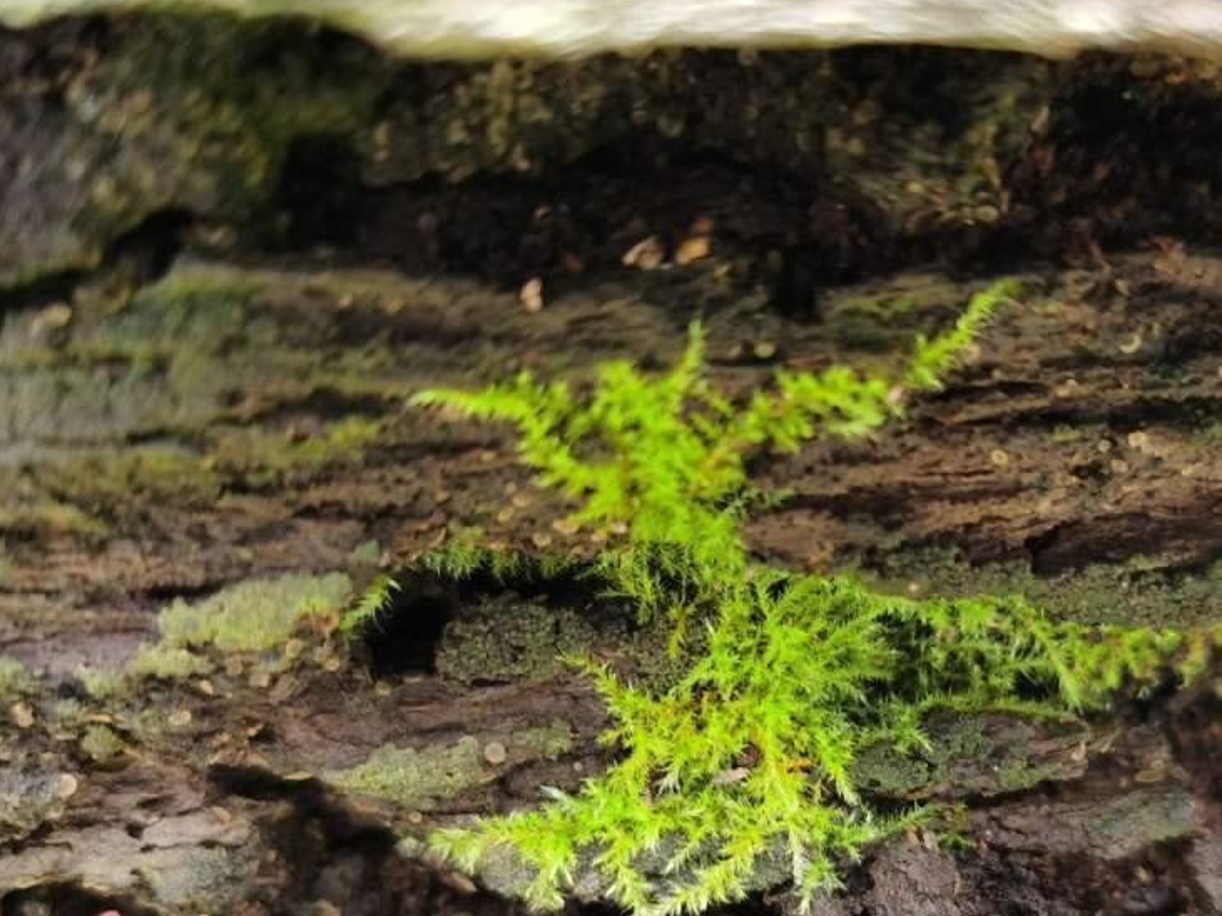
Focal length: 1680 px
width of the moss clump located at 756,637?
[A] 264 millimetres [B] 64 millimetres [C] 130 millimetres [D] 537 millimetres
B
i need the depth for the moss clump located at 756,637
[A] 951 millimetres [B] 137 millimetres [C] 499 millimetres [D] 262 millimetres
B
